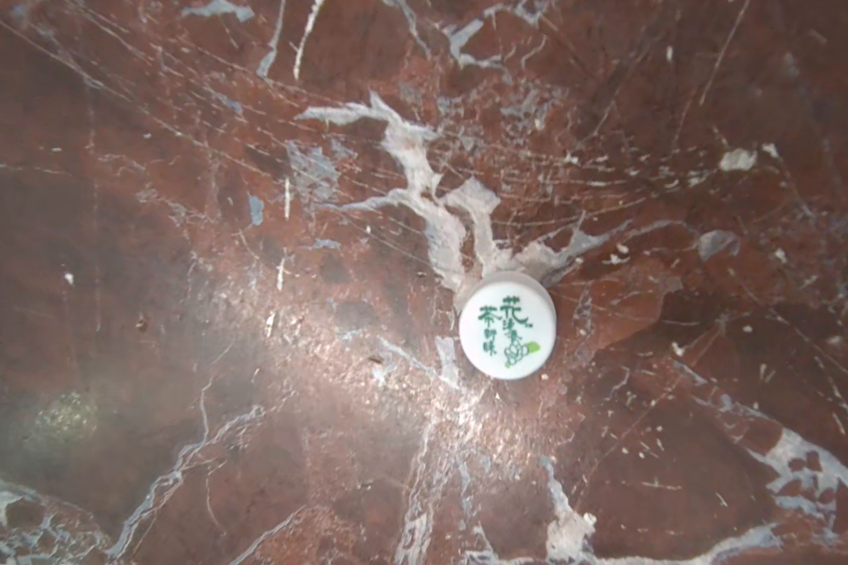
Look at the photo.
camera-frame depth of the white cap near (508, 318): 14 cm
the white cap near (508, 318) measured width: 3 cm
